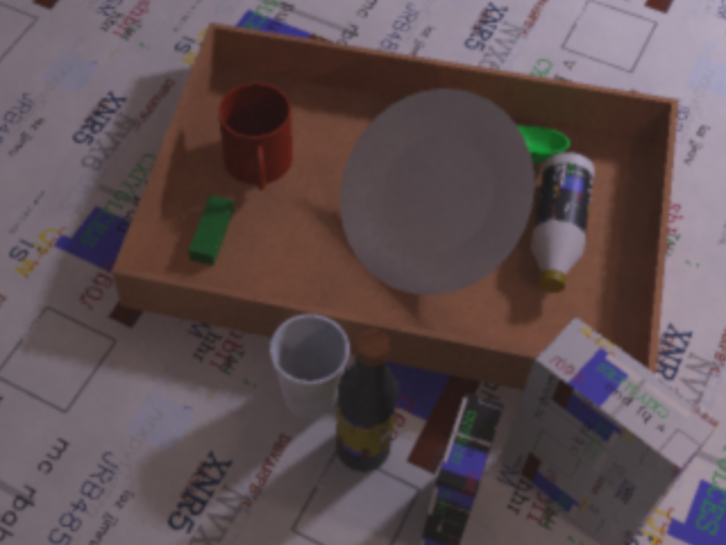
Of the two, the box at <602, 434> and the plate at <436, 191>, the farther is the plate.
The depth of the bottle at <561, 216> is 4.3ft.
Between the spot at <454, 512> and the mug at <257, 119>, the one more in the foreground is the spot at <454, 512>.
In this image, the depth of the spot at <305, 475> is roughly 3.9ft.
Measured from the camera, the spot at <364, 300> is 4.3ft away.
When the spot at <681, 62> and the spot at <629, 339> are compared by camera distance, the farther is the spot at <681, 62>.
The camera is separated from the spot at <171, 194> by 4.5ft.
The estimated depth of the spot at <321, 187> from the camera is 4.6ft.
